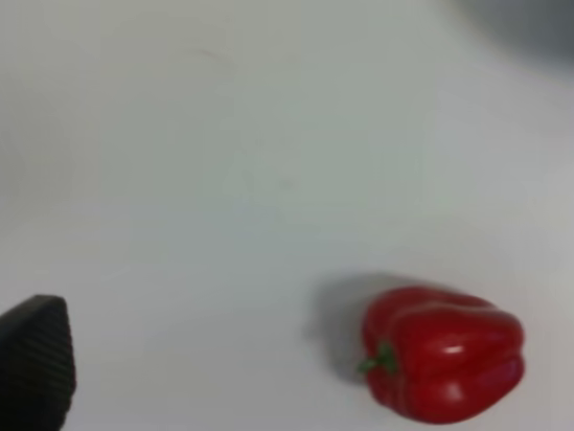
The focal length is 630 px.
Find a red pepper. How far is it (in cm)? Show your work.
Location: (443, 349)
Endpoints: (366, 350), (522, 362)
Size in pixels = sqrt((522 - 366)**2 + (362 - 350)**2) = 156 px
Actual size ~ 8.4 cm
Distance = focal length * actual size / size in pixels = 630 * 8.4 / 156 = 33.9 cm
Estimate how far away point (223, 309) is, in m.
0.363
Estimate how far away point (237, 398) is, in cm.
36.7
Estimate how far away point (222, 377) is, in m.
0.365
